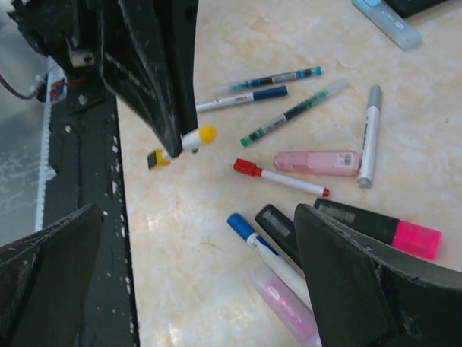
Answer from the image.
What's the distance from my viewpoint to the dark blue cap at (279, 91)?
Answer: 40.1 cm
How far apart are the fingertips and the pink cap at (418, 240)?
Answer: 22.1 cm
After going 20 cm forward, am I still short of the red cap at (245, 167)?
Answer: nope
How far from the tips of my gripper is the green pen at (337, 86)?
Answer: 30.6 cm
Is the red cap at (245, 167) left or right of the gripper, and by how much?
Answer: 4.7 cm to the right
